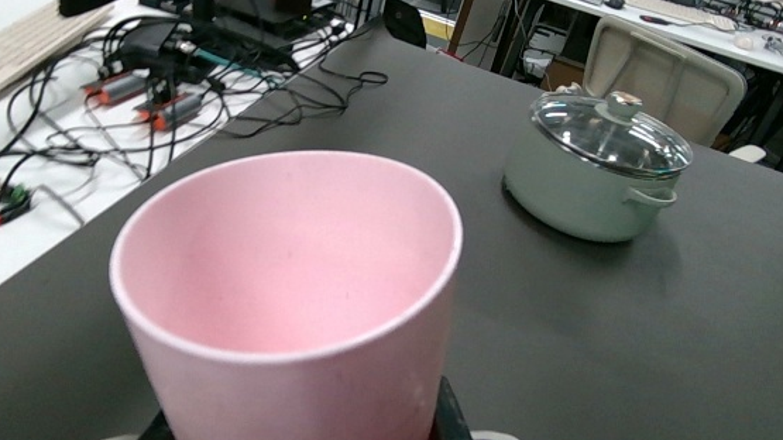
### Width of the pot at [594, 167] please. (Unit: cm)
23.6

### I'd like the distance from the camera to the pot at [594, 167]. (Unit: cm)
74.5

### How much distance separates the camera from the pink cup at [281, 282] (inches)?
6.1

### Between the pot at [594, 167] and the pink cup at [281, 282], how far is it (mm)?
695

